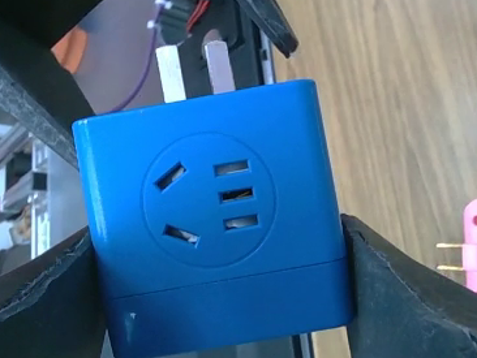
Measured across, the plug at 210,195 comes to 2.3 inches.
